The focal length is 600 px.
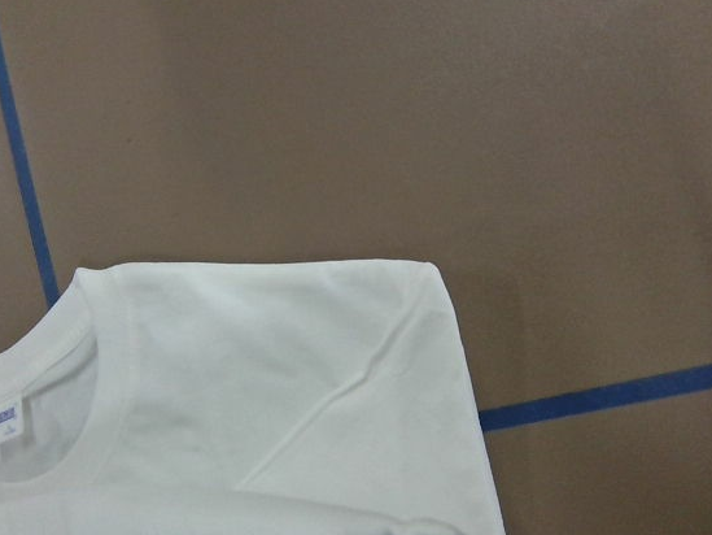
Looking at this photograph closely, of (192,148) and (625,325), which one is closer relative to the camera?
(625,325)

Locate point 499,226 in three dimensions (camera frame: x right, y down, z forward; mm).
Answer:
(66, -19, 274)

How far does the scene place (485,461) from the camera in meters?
0.268

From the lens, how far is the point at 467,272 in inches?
10.93

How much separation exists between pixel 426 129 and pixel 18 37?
0.249m

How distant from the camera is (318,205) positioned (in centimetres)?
29.7

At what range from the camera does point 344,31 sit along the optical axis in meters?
0.292

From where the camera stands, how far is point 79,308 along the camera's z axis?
330 mm

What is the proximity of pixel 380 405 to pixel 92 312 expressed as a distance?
16.6cm

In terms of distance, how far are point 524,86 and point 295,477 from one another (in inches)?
8.47

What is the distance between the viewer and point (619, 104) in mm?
259

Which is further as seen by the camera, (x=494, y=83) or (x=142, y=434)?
(x=142, y=434)

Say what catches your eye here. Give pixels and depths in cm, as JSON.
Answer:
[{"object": "small label", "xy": [5, 423], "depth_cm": 34.5}]

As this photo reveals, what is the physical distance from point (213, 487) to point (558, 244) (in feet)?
0.688

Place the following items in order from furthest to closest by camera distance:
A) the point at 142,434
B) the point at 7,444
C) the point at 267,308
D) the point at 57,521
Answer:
the point at 7,444
the point at 142,434
the point at 267,308
the point at 57,521

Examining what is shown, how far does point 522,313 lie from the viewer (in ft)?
0.892

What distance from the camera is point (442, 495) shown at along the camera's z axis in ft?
0.903

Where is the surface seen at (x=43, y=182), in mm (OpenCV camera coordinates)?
(-180, -49, 341)
